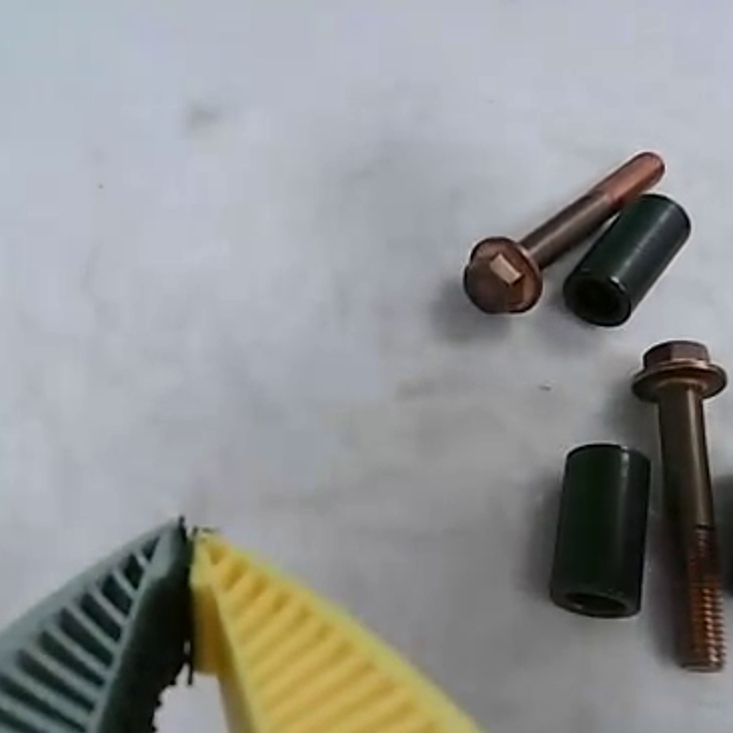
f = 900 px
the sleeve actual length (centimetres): 3.8
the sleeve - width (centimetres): 1.8
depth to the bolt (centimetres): 23.2
